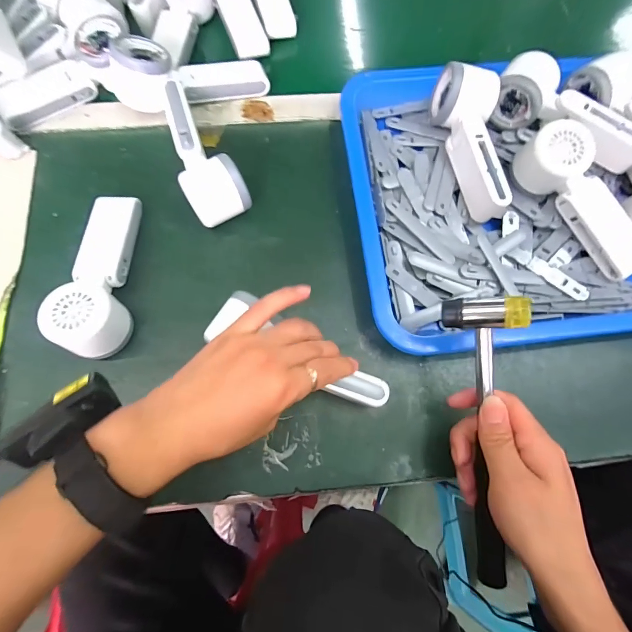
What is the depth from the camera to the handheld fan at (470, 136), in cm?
36.8
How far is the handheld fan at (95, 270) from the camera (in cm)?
34.2
